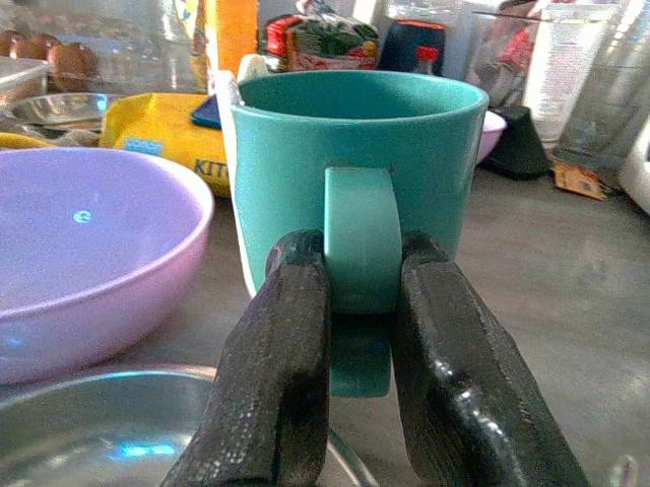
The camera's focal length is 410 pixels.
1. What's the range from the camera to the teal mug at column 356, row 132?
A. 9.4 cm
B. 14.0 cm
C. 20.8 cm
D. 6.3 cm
A
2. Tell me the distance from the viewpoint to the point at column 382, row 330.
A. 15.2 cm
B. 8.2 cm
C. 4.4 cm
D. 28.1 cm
B
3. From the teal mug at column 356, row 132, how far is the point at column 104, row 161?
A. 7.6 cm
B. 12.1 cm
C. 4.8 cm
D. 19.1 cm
D
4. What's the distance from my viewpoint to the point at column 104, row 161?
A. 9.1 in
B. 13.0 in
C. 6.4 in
A
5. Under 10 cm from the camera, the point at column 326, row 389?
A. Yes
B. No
A
